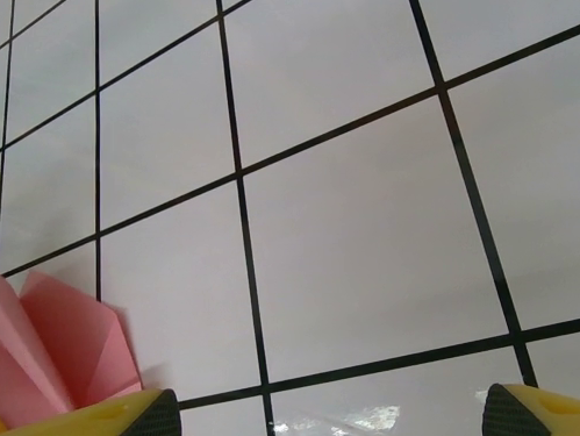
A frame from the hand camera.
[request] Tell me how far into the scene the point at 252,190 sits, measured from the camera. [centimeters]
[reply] 21.8 centimeters
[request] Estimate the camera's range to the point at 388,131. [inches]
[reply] 7.5 inches
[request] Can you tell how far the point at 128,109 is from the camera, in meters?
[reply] 0.284 meters
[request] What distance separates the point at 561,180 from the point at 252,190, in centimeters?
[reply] 12.9 centimeters
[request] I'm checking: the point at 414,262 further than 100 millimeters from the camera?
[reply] yep
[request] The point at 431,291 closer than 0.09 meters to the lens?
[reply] nope
